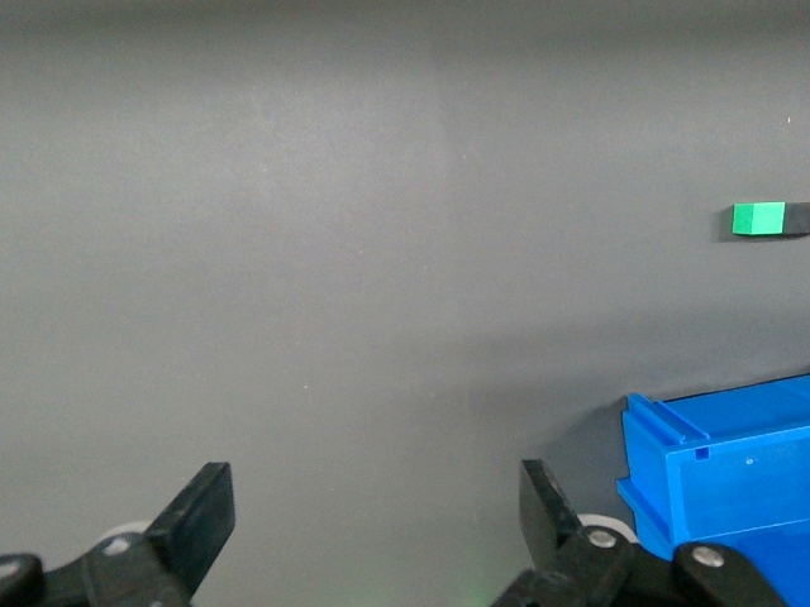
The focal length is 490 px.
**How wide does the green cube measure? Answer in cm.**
About 3.6 cm.

